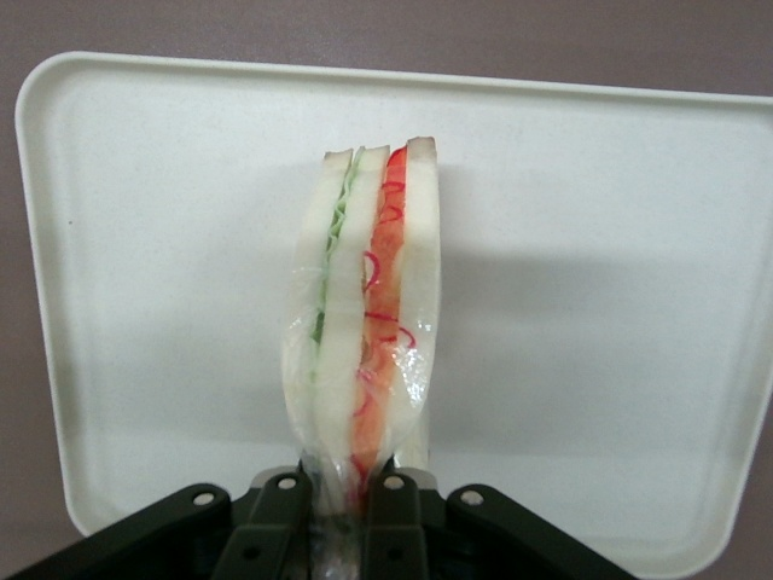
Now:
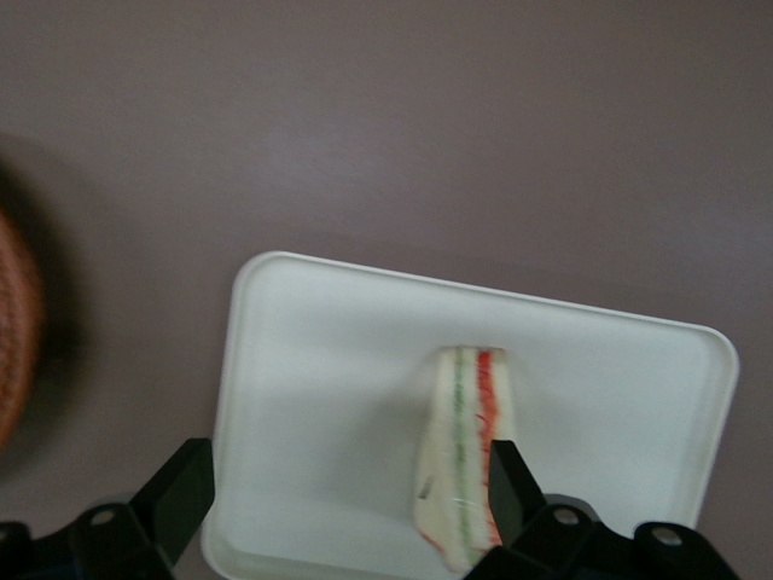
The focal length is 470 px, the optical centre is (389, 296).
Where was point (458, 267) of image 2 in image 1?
[366, 55]
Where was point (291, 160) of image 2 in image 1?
out of view
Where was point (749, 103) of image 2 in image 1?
out of view
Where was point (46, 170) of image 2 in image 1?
out of view
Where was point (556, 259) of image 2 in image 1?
[522, 20]
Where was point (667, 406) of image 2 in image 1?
[712, 244]
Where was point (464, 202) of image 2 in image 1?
out of view
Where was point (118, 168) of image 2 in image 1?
out of view
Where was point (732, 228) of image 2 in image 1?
out of view
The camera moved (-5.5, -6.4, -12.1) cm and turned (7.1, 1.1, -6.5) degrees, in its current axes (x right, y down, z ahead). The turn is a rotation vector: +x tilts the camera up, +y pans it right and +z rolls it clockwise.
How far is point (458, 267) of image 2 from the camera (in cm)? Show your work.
In image 1: (366, 55)
Lens distortion: small
With the camera's turn undone = (366, 55) rotated by (-7.1, -1.1, 6.5) degrees = (381, 123)
Disparity in y = 123 − 267 = -144 px
Pixels from centre = 123 − 296 = -173 px
Depth = (focal length × move down − pixels from centre × move ahead) ÷ disparity = (470 × (-6.4) − (-173) × (-12.1)) ÷ (-144) = (-3008 − 2093.3) ÷ (-144) = -5101.3 ÷ (-144) = 35.4 cm
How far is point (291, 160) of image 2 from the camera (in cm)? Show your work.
In image 1: out of view, so can't triangulate
Depth ≈ 34.0 cm
